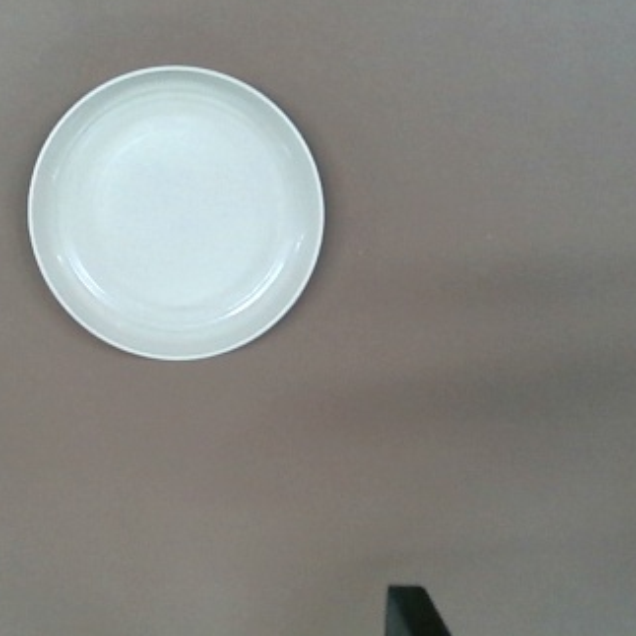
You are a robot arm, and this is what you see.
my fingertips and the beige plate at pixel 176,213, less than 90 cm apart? yes
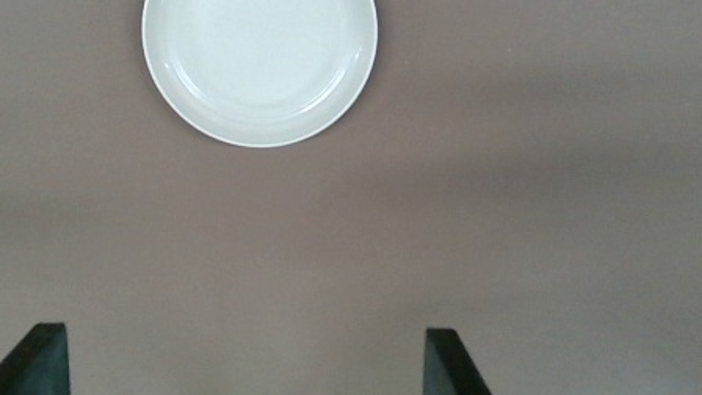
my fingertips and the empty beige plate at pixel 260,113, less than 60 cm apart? yes
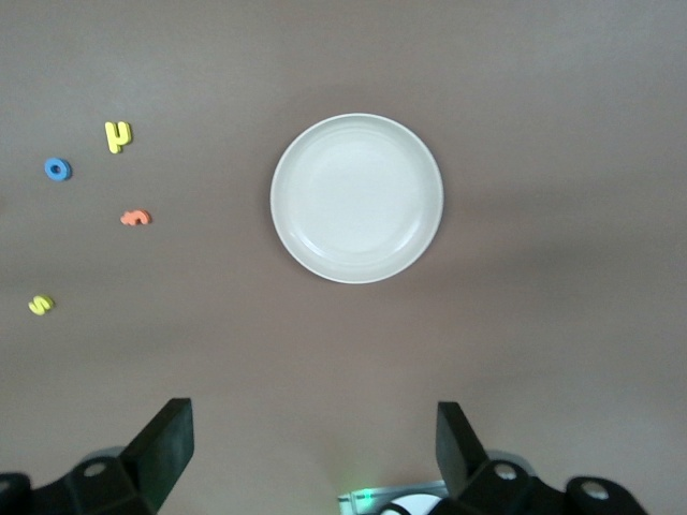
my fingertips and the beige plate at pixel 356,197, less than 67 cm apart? yes
